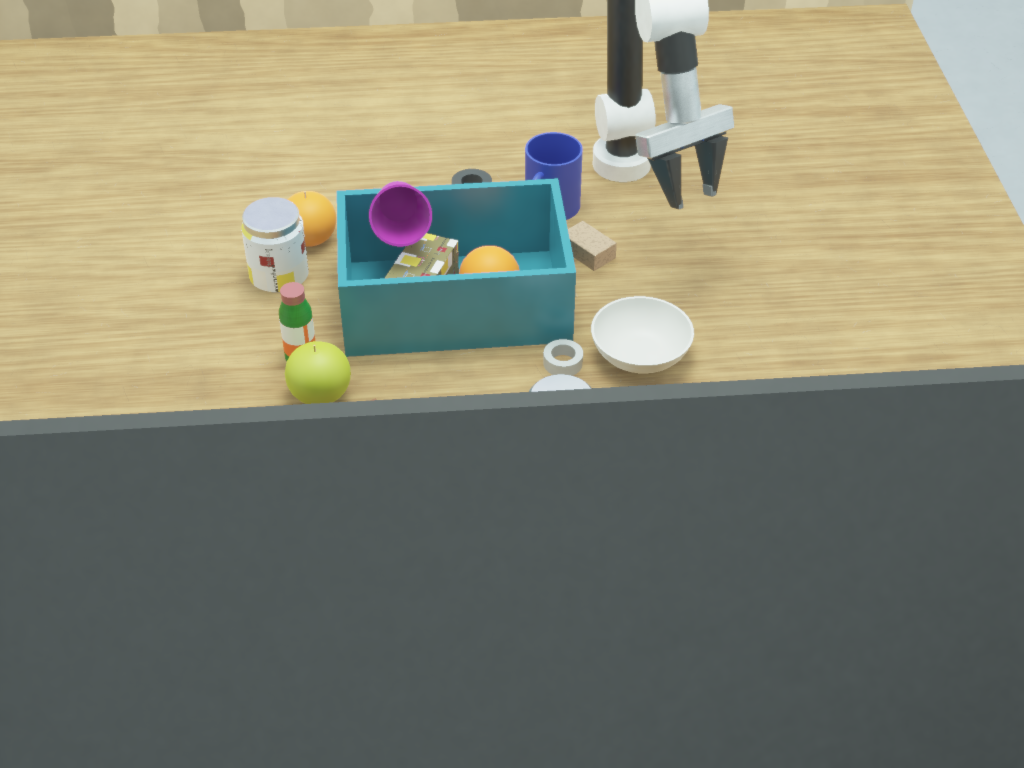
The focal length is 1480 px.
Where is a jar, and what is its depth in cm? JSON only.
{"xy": [274, 243], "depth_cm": 195.5}
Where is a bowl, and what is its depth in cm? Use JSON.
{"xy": [642, 334], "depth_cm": 195.3}
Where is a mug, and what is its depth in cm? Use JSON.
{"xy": [557, 165], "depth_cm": 206.3}
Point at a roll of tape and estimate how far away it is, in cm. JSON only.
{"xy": [563, 350], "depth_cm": 192.5}
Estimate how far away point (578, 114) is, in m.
2.330
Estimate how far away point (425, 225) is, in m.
1.922
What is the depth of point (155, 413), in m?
1.381
